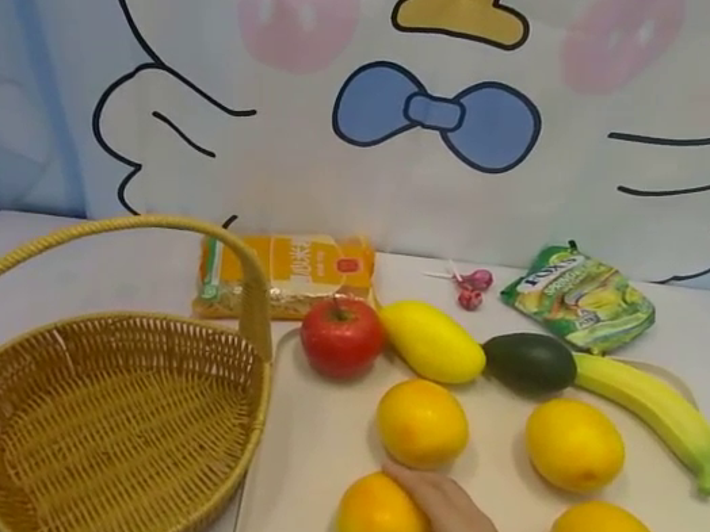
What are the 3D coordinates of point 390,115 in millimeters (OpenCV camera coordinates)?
(36, -177, 715)

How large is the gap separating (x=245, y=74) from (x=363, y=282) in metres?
0.272

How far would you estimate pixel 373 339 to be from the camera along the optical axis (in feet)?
2.096

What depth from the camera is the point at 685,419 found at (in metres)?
0.631

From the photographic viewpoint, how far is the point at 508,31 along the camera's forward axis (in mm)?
631

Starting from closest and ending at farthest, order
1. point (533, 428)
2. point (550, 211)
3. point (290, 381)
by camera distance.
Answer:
point (533, 428) < point (290, 381) < point (550, 211)

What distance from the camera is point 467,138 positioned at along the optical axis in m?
0.717

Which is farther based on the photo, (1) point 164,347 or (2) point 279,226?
(2) point 279,226

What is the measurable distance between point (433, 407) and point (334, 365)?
108mm

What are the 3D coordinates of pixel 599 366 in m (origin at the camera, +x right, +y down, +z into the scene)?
(0.242, 0.111, 0.672)

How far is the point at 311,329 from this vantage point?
62.9 centimetres

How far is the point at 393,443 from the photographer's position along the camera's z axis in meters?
0.559

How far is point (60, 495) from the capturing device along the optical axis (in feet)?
1.702

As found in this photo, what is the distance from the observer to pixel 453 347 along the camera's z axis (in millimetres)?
640

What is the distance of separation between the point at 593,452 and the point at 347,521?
8.42 inches

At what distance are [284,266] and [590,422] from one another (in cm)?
36.0

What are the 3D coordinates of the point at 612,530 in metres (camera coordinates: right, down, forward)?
(0.187, 0.214, 0.486)

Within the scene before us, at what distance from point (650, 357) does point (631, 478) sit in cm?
17.9

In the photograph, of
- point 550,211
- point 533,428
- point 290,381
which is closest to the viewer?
point 533,428

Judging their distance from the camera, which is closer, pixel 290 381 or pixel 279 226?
pixel 290 381

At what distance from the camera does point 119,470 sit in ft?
1.788

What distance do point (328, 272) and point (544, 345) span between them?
24.5 centimetres
